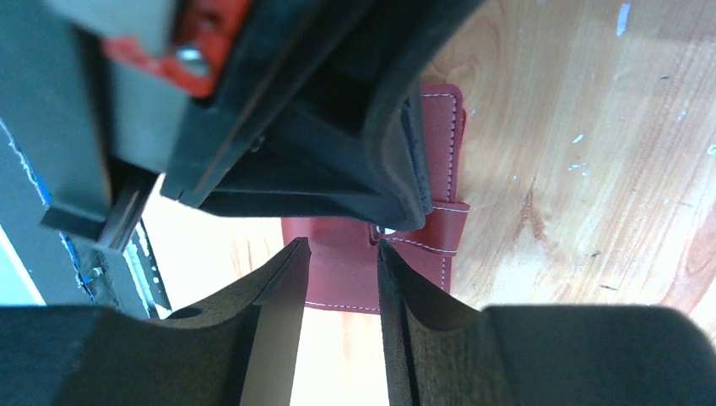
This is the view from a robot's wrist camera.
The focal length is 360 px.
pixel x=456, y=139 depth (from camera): 5 in
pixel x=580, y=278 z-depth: 6 in
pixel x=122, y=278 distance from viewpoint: 10 in
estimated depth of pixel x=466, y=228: 6 in
